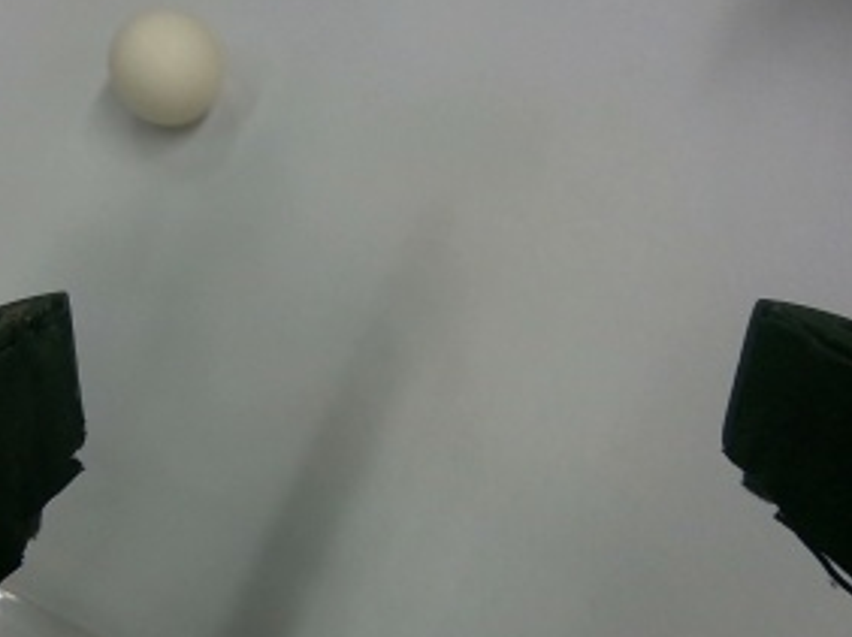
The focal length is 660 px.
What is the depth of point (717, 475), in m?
0.220
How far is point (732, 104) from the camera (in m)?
0.256
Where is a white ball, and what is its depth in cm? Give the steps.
Location: (164, 52)
Opposite edges: (110, 69), (222, 69)
Apparent size = 222 − 110 = 112 px
Physical size ≈ 3.8 cm
Depth = focal length × physical size / apparent size = 660 × 3.8 / 112 = 22.4 cm
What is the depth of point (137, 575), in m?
0.211
